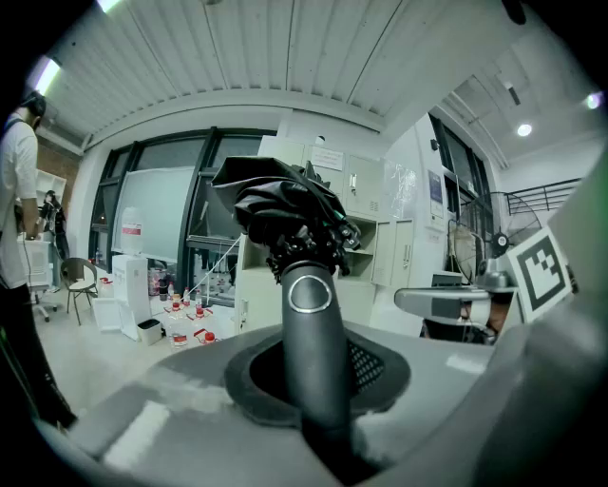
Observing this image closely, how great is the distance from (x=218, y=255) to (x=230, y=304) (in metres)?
0.594

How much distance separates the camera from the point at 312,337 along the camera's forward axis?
73mm

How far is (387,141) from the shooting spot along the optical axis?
129.3 centimetres

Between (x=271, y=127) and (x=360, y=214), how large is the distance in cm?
157.6

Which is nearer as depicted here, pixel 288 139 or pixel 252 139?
pixel 288 139

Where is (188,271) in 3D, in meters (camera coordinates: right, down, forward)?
(-1.362, 0.306, 1.375)

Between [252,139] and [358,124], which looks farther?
[252,139]

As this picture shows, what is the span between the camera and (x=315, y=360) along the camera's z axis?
0.065 metres

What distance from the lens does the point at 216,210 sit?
1511mm

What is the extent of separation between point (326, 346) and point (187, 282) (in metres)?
1.925

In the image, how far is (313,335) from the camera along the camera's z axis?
0.073m

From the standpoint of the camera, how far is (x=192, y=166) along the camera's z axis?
1361mm

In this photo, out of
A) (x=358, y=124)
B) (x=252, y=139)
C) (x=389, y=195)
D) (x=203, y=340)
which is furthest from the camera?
(x=252, y=139)

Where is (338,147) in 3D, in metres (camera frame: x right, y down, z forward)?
(0.220, -0.662, 0.855)

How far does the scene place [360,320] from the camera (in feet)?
2.834

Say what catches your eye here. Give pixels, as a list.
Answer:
- bunched canopy (285, 204)

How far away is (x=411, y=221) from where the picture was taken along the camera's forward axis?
2.249 ft

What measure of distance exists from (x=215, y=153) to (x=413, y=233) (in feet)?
7.293
